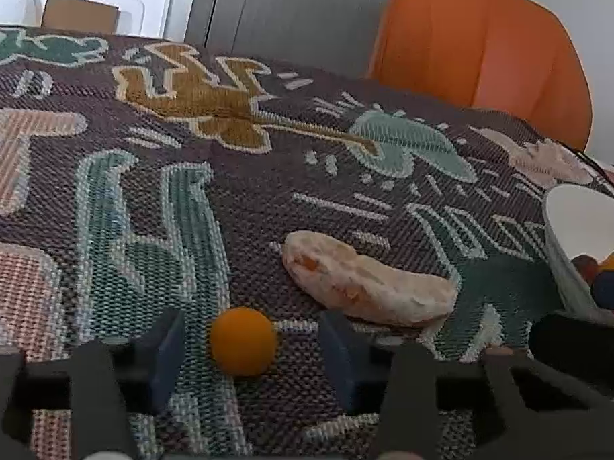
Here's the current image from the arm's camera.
> An arm moving in from the image's right side grabs the first object it reaches horizontally. Which is it, the small round orange fruit at (242, 342) or the peeled pomelo segment?
(1) the small round orange fruit
(2) the peeled pomelo segment
2
> If the peeled pomelo segment stays put and the small round orange fruit at (242, 342) is nudged so they separate, which way is the small round orange fruit at (242, 342) nudged, left or right, as the camera sees it?
(1) left
(2) right
1
